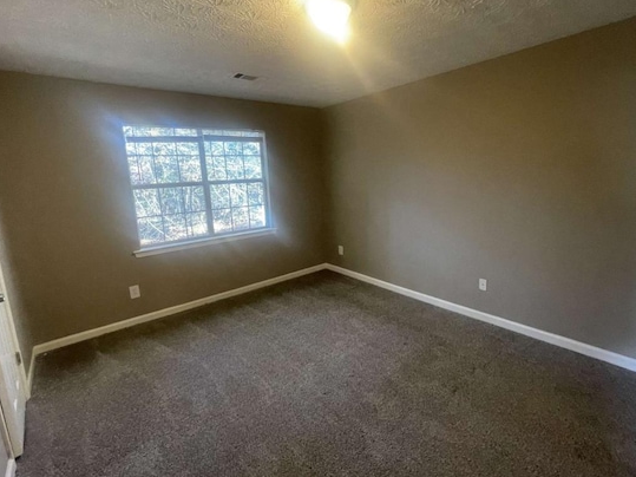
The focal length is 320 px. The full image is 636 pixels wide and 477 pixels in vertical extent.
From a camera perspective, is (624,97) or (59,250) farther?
(59,250)

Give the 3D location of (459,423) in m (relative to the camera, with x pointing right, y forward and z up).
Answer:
(0.80, 1.84, -1.04)

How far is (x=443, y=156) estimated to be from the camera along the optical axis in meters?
3.09

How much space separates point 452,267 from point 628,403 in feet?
5.03

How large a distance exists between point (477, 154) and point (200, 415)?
2926 mm

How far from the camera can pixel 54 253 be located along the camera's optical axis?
2737mm

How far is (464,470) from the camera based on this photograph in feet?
5.10

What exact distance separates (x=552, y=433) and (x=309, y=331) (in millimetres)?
1795

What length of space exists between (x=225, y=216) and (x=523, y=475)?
334cm

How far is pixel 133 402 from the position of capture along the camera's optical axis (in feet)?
6.92

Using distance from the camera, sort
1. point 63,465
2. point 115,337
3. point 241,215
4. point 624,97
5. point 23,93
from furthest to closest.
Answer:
point 241,215
point 115,337
point 23,93
point 624,97
point 63,465

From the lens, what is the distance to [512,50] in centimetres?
242

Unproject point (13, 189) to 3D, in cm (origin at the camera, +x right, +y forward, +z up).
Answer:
(-240, 251, 39)

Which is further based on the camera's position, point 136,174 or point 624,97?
point 136,174

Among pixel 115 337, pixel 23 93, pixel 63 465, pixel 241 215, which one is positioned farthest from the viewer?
pixel 241 215

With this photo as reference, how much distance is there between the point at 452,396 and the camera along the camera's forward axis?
6.75ft

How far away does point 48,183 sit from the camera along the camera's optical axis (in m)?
2.65

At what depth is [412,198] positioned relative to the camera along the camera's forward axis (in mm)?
3430

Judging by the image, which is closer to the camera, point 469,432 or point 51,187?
point 469,432

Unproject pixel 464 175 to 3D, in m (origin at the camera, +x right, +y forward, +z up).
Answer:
(1.35, 2.96, 0.59)

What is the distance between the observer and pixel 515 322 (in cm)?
283

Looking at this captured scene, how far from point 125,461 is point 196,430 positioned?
1.15 ft

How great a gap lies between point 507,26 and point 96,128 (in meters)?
3.27
